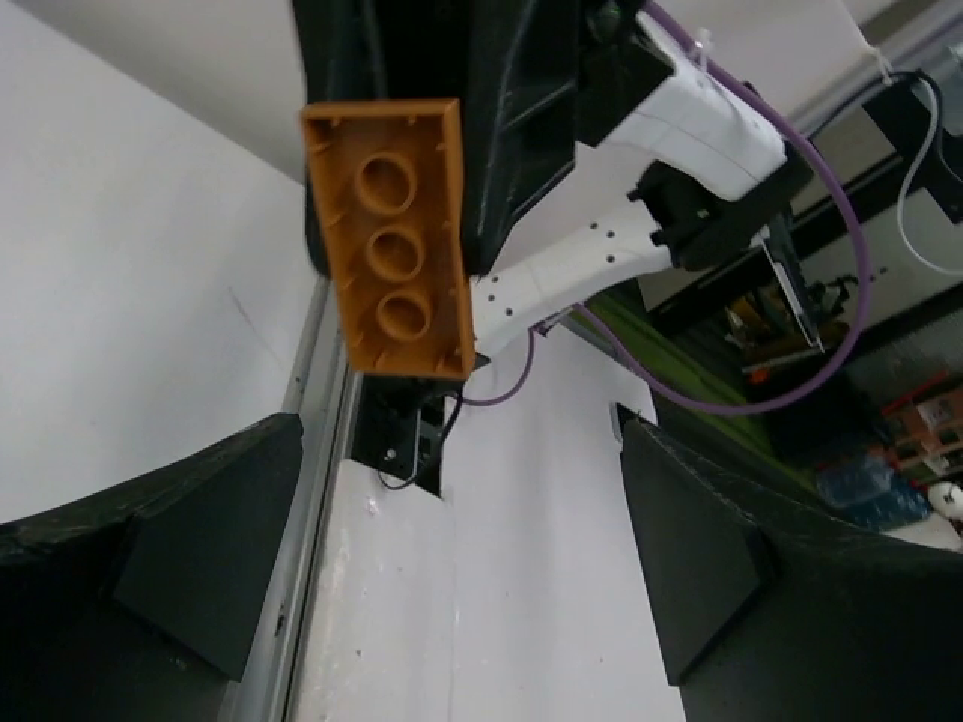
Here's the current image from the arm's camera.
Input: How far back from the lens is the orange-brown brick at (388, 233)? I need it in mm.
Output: 133 millimeters
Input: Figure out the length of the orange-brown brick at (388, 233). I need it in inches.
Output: 2.5 inches
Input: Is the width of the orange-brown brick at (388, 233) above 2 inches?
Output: No
